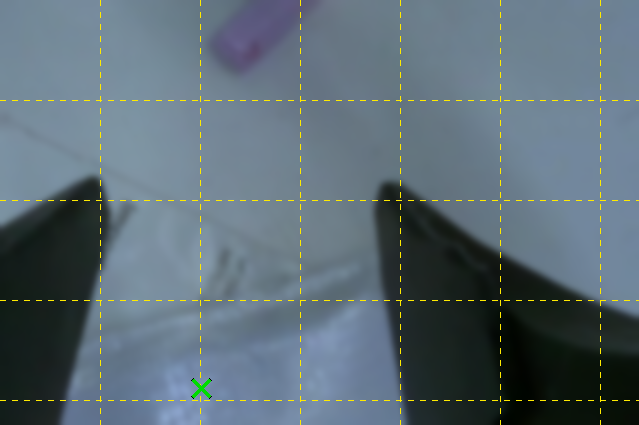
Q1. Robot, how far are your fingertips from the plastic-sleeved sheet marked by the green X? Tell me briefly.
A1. That's about 0.141 metres.

